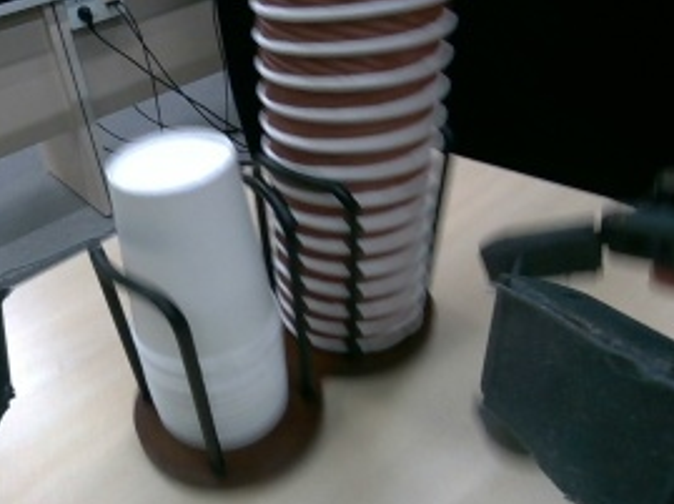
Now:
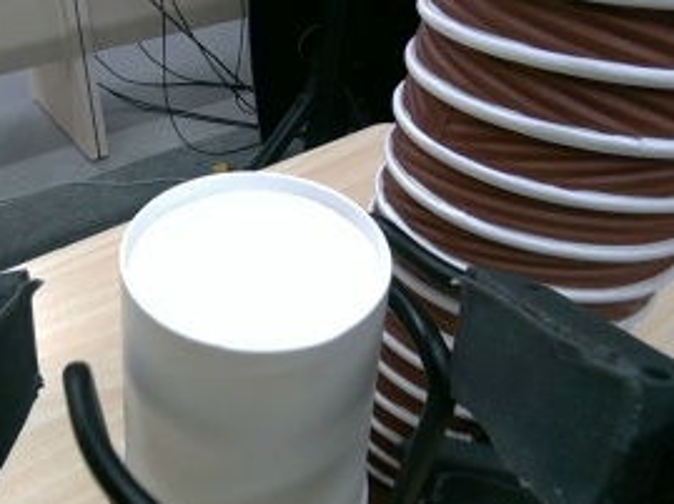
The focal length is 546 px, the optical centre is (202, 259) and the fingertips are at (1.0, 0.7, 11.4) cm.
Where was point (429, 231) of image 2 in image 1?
[288, 156]
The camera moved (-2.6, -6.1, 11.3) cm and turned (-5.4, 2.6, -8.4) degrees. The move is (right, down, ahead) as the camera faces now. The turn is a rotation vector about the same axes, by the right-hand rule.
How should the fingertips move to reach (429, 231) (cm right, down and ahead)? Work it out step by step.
In image 1: (288, 156)
Lens distortion: small
Without the rotation = (288, 156) rotated by (5.4, -2.6, 8.4) degrees = (283, 115)
Shift in x = 283 − 429 = -146 px
Pixels from centre = 283 − 202 = 81 px
Depth = (focal length × move right − pixels from centre × move ahead) / shift = (546 × (-2.6) − 81 × 11.3) / (-146) = (-1419.6 − 915.3) / (-146) = -2334.9 / (-146) = 16.0 cm
Right of the camera = (x − centre x) × depth / focal length = (429 − 202) × 16.0 / 546 = 6.7 cm
Down from the camera = (y − centre y) × depth / focal length = (231 − 259) × 16.0 / 546 = -0.8 cm
From the fingertips = (right, down, depth) − fingertips = (6.7, -0.8, 16.0) − (1.0, 0.7, 11.4) = (5.7, -1.5, 4.6) cm
If I closed now, would that point be between the fingertips? no
